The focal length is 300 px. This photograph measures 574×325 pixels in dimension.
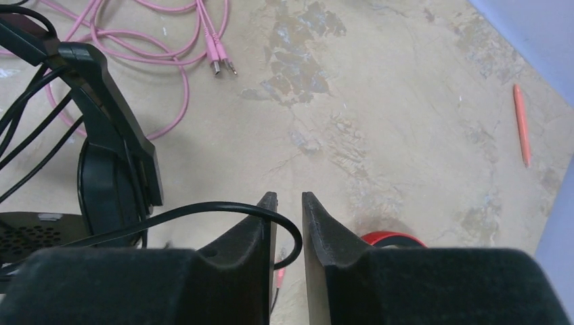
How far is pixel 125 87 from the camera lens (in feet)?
1.02

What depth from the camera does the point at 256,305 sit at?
70mm

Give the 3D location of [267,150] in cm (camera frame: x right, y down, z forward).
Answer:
(-3.1, -2.1, 36.3)

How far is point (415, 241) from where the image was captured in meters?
0.39

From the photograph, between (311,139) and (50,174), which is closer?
(50,174)

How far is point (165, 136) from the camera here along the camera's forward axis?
1.068 feet

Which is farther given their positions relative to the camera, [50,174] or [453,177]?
[453,177]

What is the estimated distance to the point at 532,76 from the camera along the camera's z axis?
0.52 metres

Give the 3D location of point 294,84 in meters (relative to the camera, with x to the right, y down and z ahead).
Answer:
(0.002, -0.105, 0.373)

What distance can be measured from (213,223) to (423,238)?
0.31m

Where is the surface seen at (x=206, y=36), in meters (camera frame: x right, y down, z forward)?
(-0.095, -0.146, 0.324)

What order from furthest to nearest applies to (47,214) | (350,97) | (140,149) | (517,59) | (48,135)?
1. (517,59)
2. (350,97)
3. (48,135)
4. (47,214)
5. (140,149)

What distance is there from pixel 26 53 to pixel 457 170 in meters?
0.51

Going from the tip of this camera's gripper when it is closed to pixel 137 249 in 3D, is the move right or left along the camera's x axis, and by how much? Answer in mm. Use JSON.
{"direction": "left", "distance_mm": 17}

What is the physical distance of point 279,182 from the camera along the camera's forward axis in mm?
369

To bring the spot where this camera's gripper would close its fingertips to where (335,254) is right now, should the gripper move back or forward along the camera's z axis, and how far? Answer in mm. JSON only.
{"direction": "back", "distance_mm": 77}

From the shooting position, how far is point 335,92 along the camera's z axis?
0.39m

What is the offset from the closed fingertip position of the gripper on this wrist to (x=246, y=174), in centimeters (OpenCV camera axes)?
(-5.3, -0.7, 20.5)

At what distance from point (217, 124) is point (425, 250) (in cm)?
33.1

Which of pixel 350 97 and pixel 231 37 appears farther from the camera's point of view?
pixel 350 97

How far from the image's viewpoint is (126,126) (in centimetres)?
16.7

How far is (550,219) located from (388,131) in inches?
15.63

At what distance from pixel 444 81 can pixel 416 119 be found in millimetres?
81

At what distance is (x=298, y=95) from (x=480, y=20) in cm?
34.9

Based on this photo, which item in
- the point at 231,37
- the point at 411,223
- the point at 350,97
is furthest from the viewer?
the point at 411,223

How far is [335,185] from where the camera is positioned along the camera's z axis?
0.39 meters

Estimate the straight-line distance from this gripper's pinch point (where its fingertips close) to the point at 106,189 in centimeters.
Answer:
11.0
